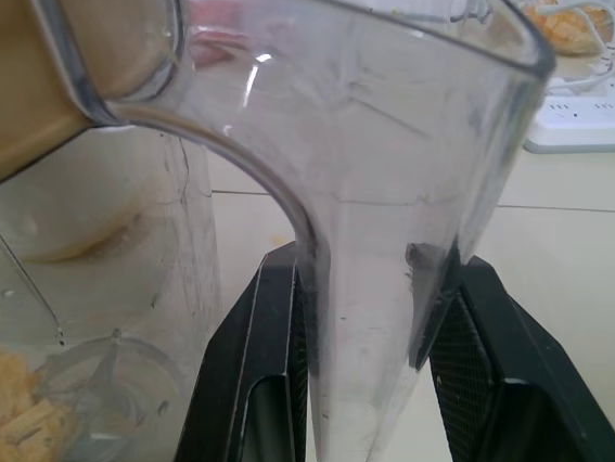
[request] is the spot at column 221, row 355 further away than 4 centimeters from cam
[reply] Yep
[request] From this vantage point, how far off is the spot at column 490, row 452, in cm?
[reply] 6.4 centimeters
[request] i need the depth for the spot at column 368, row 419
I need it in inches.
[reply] 3.5 inches
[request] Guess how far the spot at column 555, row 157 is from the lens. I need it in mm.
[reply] 357 millimeters
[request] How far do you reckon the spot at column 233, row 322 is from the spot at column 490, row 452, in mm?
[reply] 43 millimeters
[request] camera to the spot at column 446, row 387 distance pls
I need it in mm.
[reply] 73 millimeters
